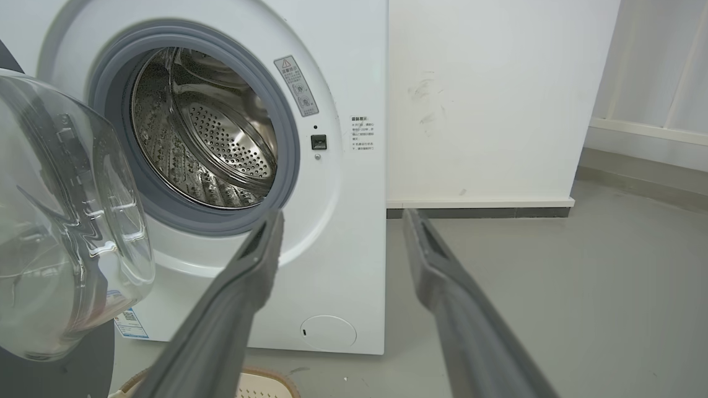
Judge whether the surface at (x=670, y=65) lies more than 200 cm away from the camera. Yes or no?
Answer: No.
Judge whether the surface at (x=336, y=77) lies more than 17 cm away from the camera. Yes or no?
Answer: Yes.
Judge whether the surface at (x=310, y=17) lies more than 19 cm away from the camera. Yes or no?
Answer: Yes.
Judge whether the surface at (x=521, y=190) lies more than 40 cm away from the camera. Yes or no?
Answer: Yes.
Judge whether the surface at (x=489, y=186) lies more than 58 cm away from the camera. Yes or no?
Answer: Yes.
